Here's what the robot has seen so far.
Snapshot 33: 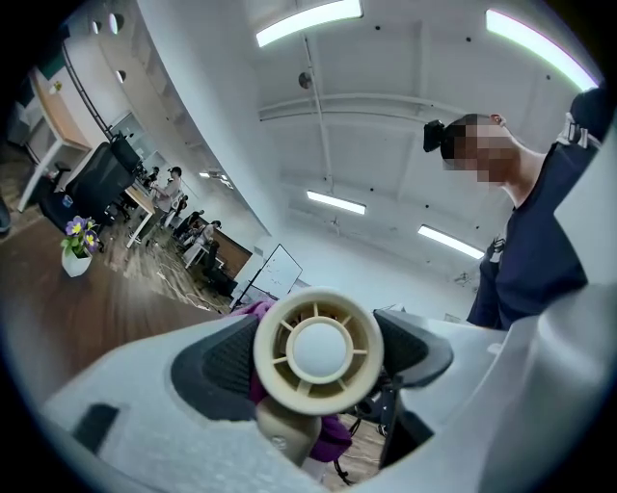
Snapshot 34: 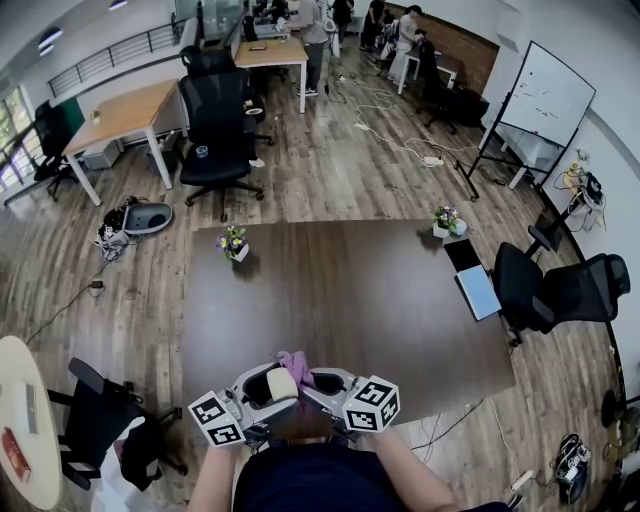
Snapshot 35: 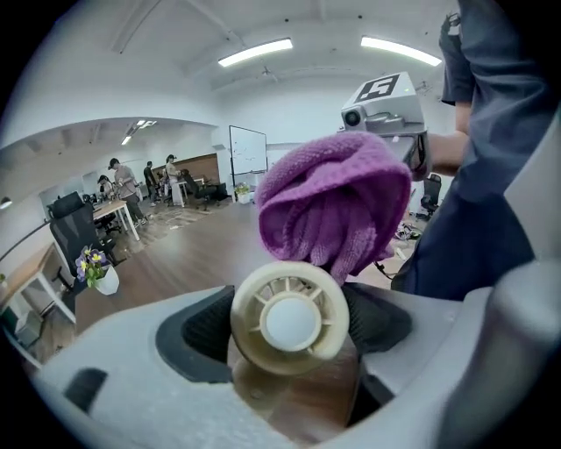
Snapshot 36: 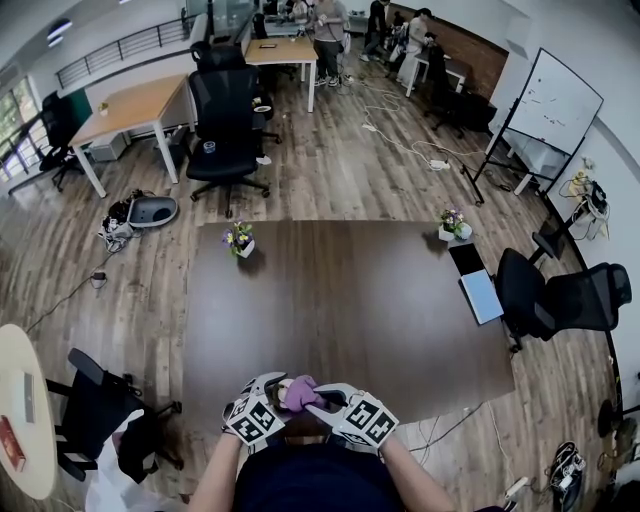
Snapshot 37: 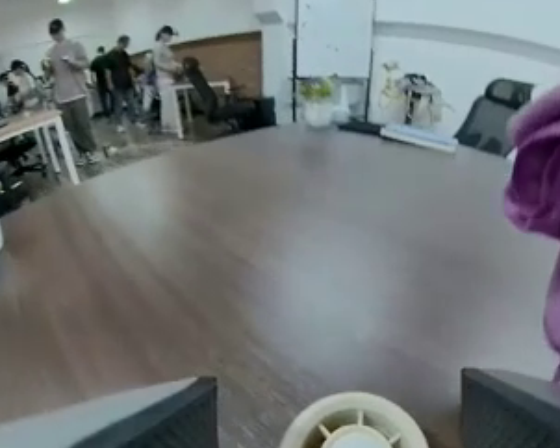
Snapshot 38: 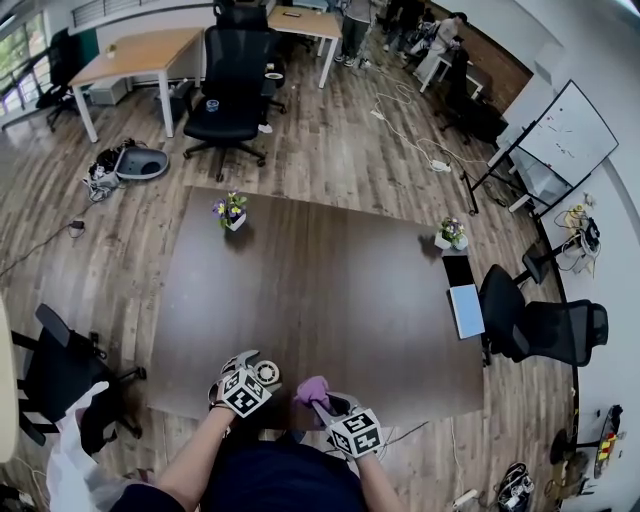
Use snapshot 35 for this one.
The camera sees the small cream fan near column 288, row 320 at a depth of 0.07m.
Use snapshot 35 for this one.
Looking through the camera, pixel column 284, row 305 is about 0.07m away.
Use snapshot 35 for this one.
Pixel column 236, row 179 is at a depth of 3.03m.
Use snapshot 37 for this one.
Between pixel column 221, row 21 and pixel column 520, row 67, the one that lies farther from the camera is pixel column 221, row 21.
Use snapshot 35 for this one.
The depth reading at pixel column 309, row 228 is 0.07m.
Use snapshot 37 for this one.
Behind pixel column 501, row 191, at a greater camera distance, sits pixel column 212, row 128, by 3.70m.
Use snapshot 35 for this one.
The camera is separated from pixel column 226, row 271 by 0.35m.
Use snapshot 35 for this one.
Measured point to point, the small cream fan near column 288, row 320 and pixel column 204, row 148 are 4.83m apart.
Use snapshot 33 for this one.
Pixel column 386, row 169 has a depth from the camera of 2.24m.
